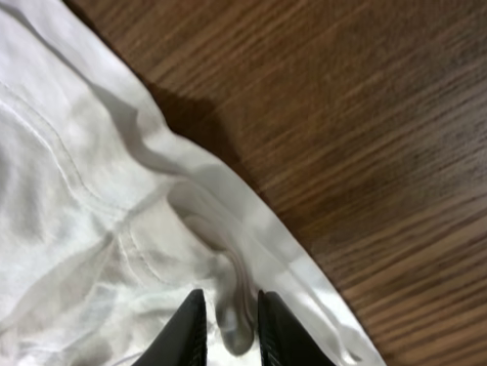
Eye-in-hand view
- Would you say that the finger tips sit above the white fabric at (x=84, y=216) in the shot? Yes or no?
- No.
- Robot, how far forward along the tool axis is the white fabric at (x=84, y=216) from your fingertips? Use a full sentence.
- Looking down the gripper's axis, the fingertips are behind the white fabric at (x=84, y=216) by 19 millimetres.
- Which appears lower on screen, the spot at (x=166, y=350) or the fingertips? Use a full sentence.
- The spot at (x=166, y=350) is lower in the photo.
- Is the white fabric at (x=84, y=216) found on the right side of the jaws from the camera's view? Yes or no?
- no
